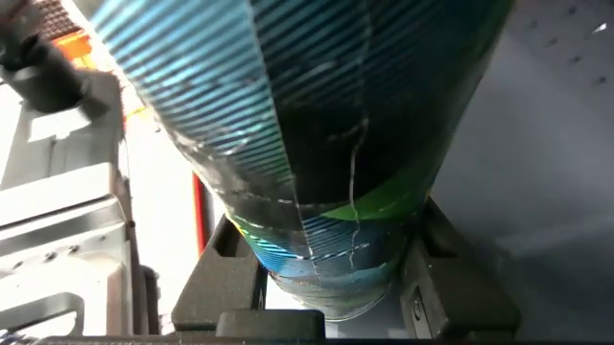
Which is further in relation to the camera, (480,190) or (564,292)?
(480,190)

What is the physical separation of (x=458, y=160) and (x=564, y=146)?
0.079m

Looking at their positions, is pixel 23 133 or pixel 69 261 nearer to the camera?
pixel 69 261

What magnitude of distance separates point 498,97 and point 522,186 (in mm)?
87

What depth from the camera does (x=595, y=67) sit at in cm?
22.6

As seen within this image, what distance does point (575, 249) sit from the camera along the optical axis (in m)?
0.193

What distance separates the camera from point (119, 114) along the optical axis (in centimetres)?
46.9

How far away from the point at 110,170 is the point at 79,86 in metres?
0.160

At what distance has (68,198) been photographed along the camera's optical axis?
36.7 centimetres

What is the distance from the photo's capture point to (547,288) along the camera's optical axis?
18.3cm

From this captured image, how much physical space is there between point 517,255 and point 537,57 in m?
0.177

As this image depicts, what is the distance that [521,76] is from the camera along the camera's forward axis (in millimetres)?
276

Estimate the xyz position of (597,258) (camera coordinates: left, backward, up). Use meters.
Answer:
(-0.175, -0.189, -0.053)

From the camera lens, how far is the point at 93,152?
41.3cm

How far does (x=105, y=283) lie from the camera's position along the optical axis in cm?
31.4

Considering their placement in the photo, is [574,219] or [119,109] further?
[119,109]

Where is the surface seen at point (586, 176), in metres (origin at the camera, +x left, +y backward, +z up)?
(-0.194, -0.217, -0.004)

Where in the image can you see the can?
[317, 144]
